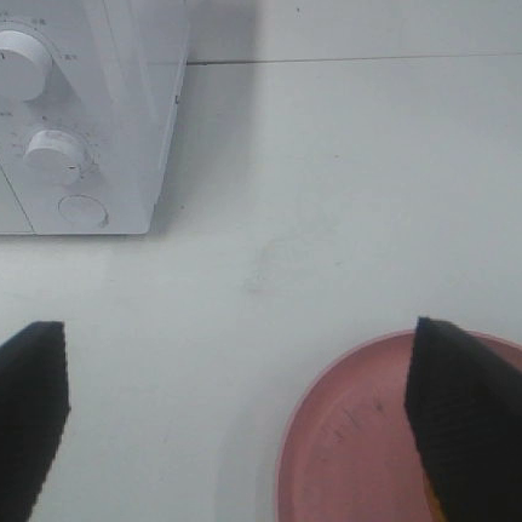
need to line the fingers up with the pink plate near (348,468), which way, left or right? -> right
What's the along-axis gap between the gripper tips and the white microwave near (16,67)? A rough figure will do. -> 10in
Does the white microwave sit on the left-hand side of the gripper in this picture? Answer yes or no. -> yes
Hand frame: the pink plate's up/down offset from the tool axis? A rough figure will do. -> down: 8in
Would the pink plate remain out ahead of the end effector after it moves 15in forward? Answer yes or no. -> no
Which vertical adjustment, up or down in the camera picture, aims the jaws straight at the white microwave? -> up
